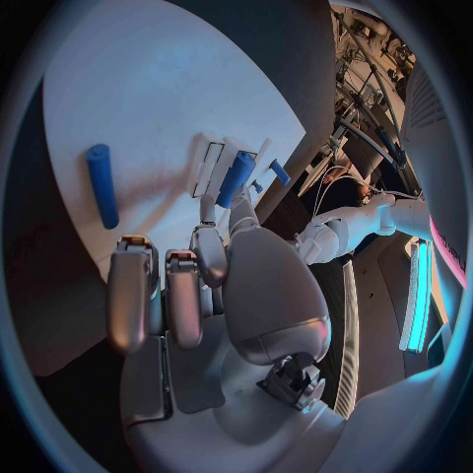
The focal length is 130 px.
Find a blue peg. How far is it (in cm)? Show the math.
Pixel: (236, 177)
Opposite edges: (227, 174), (244, 183)
Size in the image = √((244 − 227)² + (183 − 174)²) = 19 px
Real size ≈ 2.1 cm
Distance from the camera = focal length × real size / size in the image = 130 × 2.1 / 19 = 14.4 cm
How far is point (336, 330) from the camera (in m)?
1.366
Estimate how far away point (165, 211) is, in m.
0.136
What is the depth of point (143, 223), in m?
0.121
